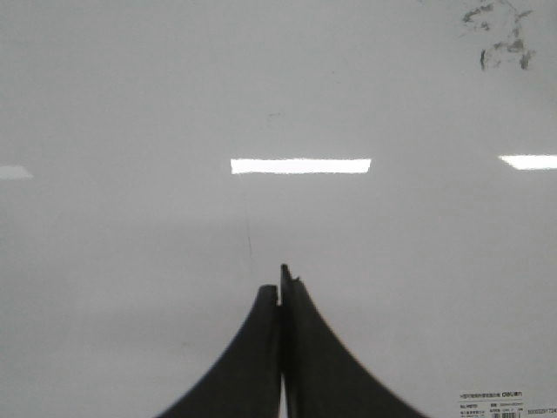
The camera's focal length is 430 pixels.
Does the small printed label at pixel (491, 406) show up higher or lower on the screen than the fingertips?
Lower.
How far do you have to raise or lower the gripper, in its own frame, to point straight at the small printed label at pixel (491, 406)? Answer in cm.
20.7 cm down.
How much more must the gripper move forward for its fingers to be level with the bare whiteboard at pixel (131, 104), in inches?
8.8 in.
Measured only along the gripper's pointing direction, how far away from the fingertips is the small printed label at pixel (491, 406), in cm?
17.1 cm.
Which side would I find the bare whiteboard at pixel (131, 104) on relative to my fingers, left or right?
Left.
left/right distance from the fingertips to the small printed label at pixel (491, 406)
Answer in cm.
16.9 cm to the right.
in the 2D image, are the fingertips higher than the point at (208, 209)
No.
